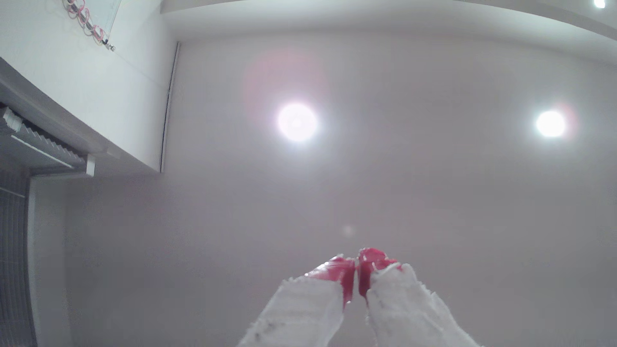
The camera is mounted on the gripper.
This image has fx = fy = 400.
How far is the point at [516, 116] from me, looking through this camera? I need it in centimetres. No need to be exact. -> Maybe 98 cm.
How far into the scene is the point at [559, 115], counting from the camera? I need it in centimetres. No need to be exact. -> 97 cm, roughly.
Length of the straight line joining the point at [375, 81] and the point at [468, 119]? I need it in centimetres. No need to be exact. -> It comes to 27 cm.
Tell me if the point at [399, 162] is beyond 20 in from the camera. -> Yes
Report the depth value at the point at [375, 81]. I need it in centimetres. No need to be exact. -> It's about 103 cm away.
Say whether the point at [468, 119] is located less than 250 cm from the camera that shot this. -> Yes
